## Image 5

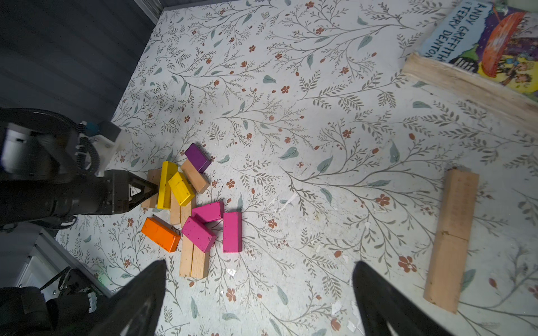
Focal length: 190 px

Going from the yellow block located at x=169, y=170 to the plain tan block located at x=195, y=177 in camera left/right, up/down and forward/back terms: 5.8 centimeters right, 1.2 centimeters down and 1.5 centimeters back.
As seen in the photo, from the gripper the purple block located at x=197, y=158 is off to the left.
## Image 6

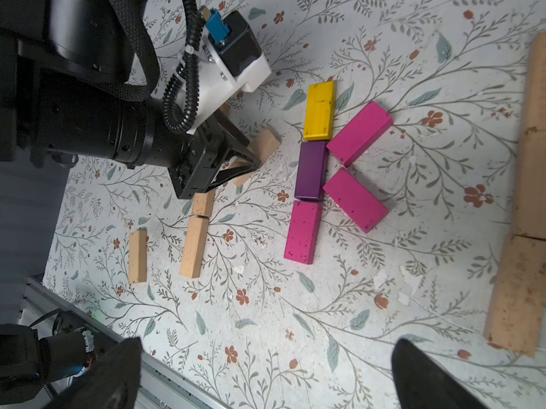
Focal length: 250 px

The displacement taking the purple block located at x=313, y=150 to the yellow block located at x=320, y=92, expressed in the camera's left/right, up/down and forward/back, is 1.0 centimeters right, 6.2 centimeters up and 0.6 centimeters forward.
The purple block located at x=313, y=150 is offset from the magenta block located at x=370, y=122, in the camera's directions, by 5.3 centimeters left, 2.1 centimeters down and 2.6 centimeters forward.
